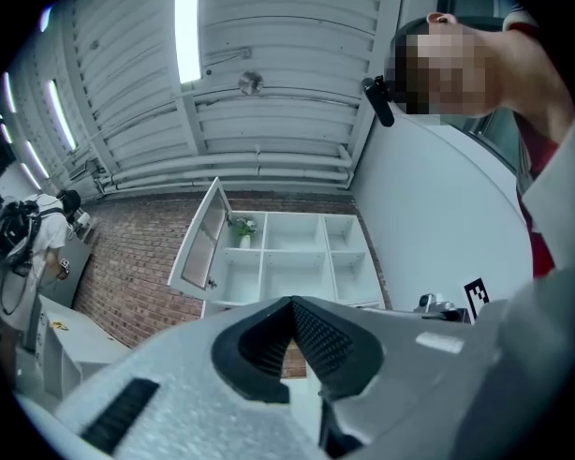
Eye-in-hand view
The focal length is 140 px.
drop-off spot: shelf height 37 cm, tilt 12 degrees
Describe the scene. A wide-angle view shows a room with a brick wall, a white ceiling with pipes and bright strip lights. A white shelving unit with a plant in it stands against the wall. One person is close by on the right with their face blurred, and another person in a white top is on the left.
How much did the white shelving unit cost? Can't tell from the photo.
Let me know the depth of point (358,138). Measure in feet. Answer in a sentence. From where the picture was taken, point (358,138) is about 4.2 ft away.
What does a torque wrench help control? How tightly a bolt is turned
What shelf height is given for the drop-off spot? 37 cm
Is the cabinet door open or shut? Open
Depth estimate for the small plant at (243,230), please. Measure in feet. Answer in a sentence. The scene depth at the small plant at (243,230) is 3.3 ft.
For this image, determine the depth of point (283,185). Measure in feet. Tell me briefly. Measured from the camera, point (283,185) is 5.3 ft away.
Is the cabinet door at (202,239) less than 1 ft out from the lens? no
